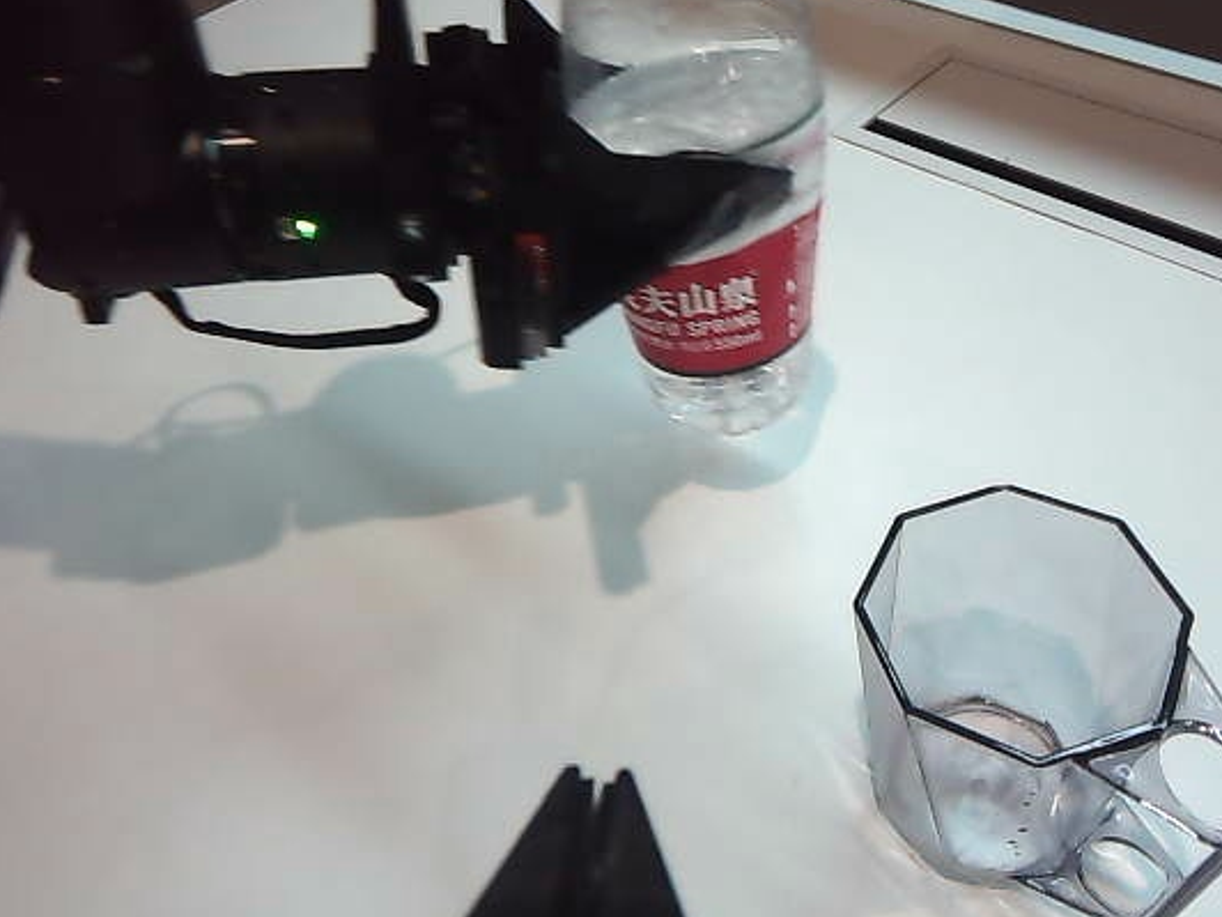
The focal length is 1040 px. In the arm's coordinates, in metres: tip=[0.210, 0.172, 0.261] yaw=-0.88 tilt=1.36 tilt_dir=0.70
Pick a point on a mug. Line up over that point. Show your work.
Mug: at (1034, 688)
Going straight down, the gripper lands: below the picture
Error right in the picture ~ 0.103 m
Error up in the picture ~ 0.145 m
Picture right, in the arm's axes = (cos(yaw), sin(yaw)) = (cos(-0.88), sin(-0.88)) = (0.637, -0.771)
Picture up, in the arm's axes = (-sin(yaw), cos(yaw)) = (0.771, 0.637)
Move = error right * picture right + error up * picture up = 0.103 * (0.637, -0.771) + 0.145 * (0.771, 0.637) = (0.177, 0.013) m
New position = tip + move = (0.210, 0.172) + (0.177, 0.013) = (0.387, 0.185) m
Length of the move = sqrt(0.177**2 + 0.013**2) = 0.177 m
Lined up already (within 0.02 m)? 0.177 >= 0.02, so no
